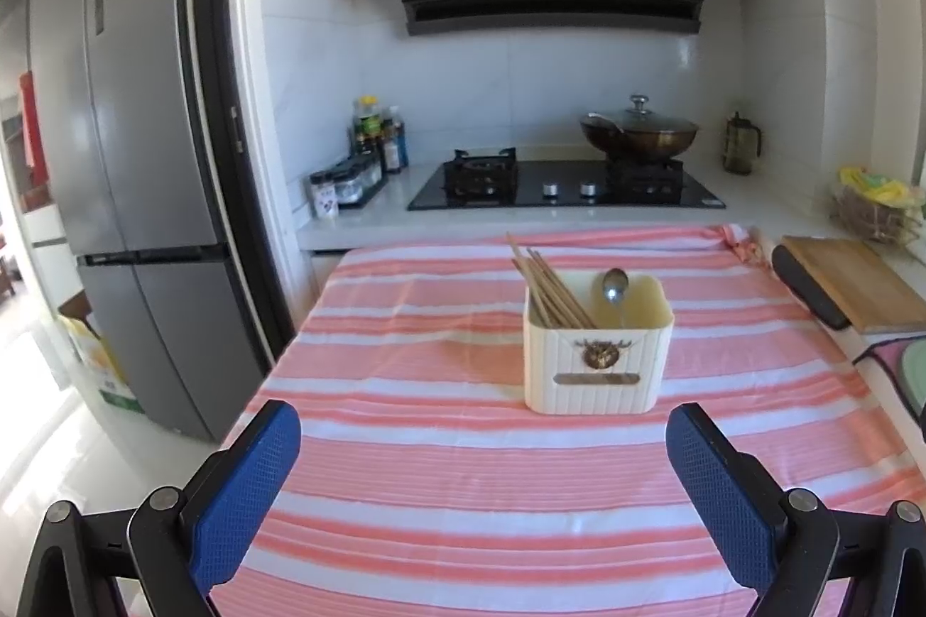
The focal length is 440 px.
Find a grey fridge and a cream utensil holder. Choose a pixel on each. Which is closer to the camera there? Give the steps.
Grey fridge: pixel (135, 145), depth ~ 80.3 cm
Cream utensil holder: pixel (576, 373), depth ~ 45.2 cm
Comparison: 45.2 < 80.3
Closer to the camera: cream utensil holder
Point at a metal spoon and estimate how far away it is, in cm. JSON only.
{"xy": [616, 282], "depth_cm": 52.1}
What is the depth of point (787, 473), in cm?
35.4
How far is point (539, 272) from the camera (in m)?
0.525
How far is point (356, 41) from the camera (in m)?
1.203
